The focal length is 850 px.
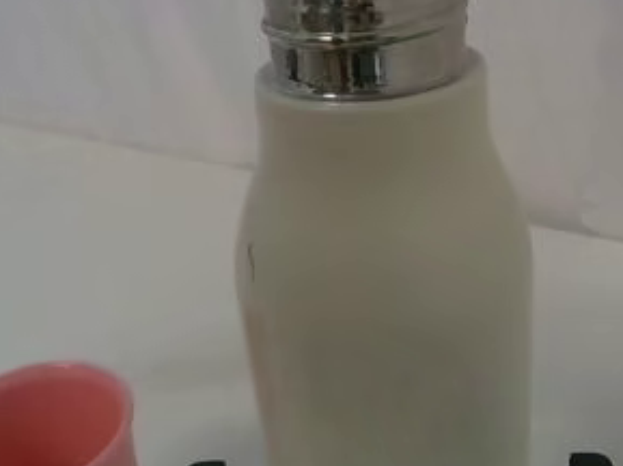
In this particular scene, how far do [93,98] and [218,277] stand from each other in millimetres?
254

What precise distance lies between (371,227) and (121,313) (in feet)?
1.12

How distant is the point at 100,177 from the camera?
0.66 m

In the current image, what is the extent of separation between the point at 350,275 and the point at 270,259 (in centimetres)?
1.9

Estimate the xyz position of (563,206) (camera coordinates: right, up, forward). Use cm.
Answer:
(15.1, 1.6, 49.8)

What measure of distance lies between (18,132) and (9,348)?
1.145 feet

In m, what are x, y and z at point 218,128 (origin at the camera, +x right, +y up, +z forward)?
(-0.067, 0.077, 0.628)

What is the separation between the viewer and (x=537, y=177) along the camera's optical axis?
19.63 inches

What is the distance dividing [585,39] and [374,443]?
324 millimetres

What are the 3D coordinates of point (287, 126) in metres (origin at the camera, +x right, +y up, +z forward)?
(-0.004, 0.021, 0.169)

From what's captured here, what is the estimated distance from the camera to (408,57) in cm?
15.9

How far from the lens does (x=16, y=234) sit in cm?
59.2

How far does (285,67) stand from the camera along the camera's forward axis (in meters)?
0.17

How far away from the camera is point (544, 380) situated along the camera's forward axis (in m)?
0.39

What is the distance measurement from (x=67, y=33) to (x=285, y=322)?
21.53 inches

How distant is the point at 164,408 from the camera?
1.334 feet

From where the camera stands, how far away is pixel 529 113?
48.0 cm

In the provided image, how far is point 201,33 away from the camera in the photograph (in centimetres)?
59.1
